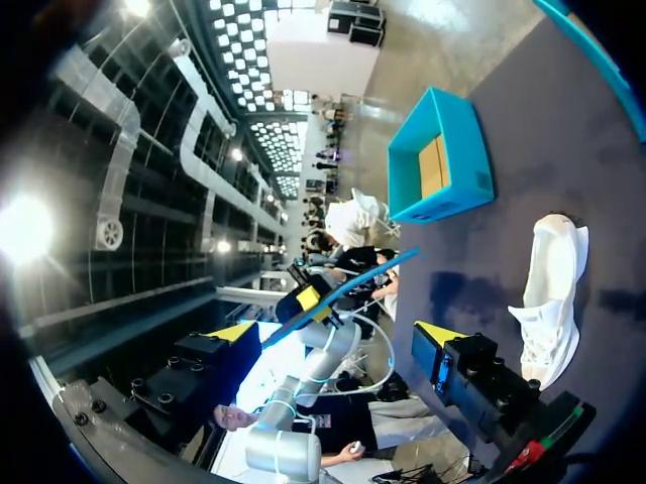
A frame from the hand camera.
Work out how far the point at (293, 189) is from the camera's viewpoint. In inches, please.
314.2
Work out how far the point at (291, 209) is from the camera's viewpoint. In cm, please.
779.8
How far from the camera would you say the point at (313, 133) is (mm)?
6901
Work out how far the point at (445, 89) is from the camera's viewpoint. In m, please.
1.523
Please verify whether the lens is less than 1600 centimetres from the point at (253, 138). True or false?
True
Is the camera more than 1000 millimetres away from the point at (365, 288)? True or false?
True
